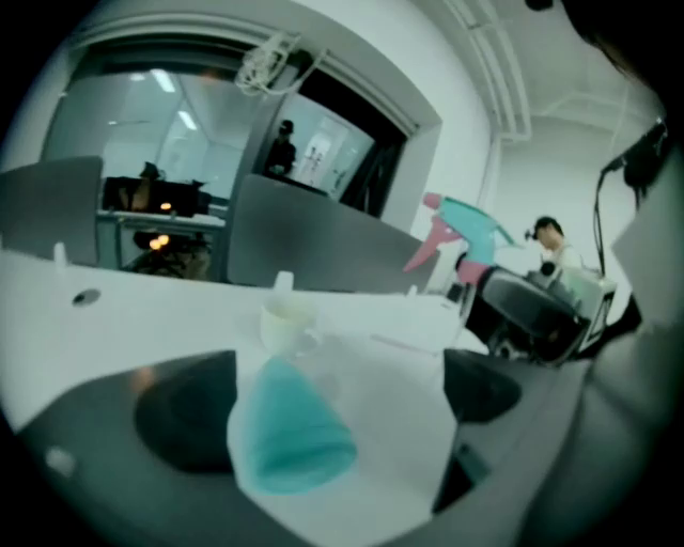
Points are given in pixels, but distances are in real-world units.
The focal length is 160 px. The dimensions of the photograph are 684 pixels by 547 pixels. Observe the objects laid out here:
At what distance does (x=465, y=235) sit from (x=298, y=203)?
31.6 cm

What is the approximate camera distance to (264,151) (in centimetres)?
53.8

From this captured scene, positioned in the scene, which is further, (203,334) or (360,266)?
(360,266)

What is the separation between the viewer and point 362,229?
1.402 feet

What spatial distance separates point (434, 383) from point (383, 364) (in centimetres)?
10.3

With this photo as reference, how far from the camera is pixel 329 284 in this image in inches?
17.92

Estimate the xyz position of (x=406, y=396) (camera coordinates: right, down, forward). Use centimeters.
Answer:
(9.4, 18.4, 19.8)

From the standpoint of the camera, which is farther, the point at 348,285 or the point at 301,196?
the point at 348,285

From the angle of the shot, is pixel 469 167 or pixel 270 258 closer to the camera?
pixel 270 258

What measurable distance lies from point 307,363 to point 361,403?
0.308 feet

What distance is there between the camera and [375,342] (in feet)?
1.022

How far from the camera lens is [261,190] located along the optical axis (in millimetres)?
278

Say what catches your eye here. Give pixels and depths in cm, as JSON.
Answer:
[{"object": "teal translucent spray bottle", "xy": [477, 232], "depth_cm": 9.9}]

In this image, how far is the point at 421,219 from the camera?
2.664ft

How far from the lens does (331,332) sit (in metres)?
0.303

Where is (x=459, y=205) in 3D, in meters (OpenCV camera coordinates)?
(0.090, -0.054, 0.104)

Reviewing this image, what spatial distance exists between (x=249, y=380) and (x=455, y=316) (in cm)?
77.2

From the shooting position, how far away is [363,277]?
50.6 cm
